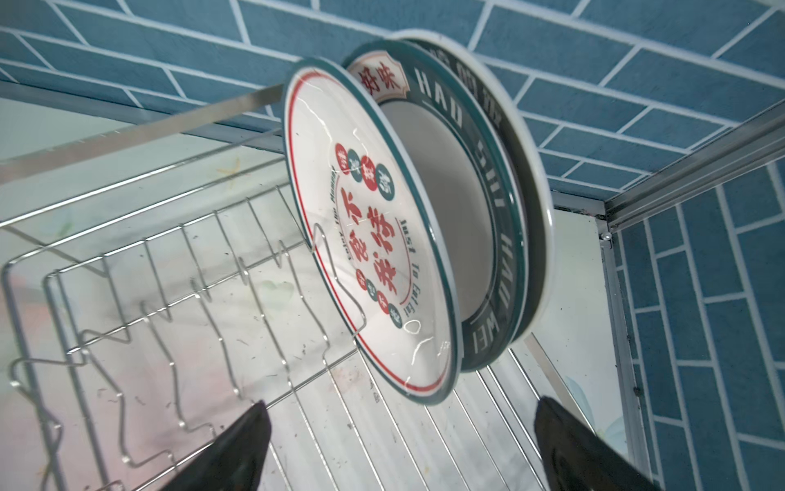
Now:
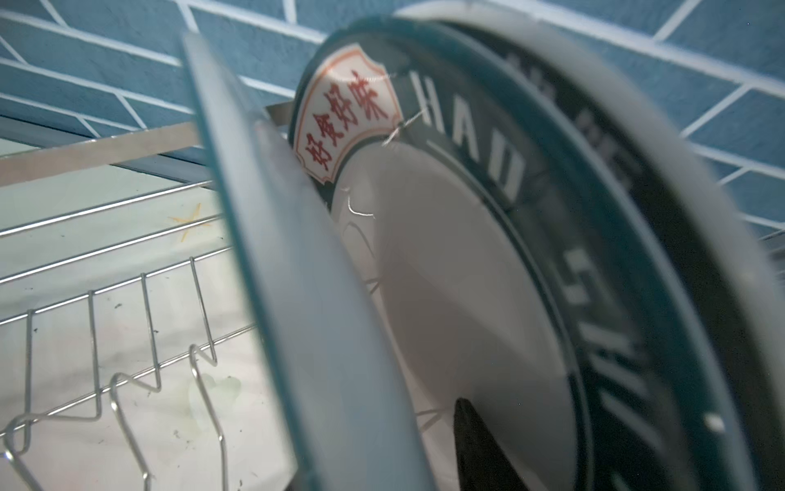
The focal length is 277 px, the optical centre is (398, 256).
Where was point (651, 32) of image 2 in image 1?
[570, 11]
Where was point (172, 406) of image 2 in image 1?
[249, 301]
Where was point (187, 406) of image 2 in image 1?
[258, 301]
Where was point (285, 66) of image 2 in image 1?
[308, 42]
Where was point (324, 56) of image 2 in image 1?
[365, 54]
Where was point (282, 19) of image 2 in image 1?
[309, 7]
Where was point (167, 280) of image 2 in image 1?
[226, 217]
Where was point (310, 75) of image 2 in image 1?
[351, 61]
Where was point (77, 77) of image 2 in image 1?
[132, 55]
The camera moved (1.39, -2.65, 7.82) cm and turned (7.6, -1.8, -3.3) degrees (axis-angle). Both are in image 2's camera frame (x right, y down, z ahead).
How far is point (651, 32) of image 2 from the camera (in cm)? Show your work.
In image 1: (570, 11)
Lens distortion: small, but non-square pixels can throw off triangulation
Estimated depth: about 13.7 cm
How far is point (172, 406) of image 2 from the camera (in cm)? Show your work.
In image 1: (249, 301)
Lens distortion: small, but non-square pixels can throw off triangulation
Estimated depth: about 18.6 cm
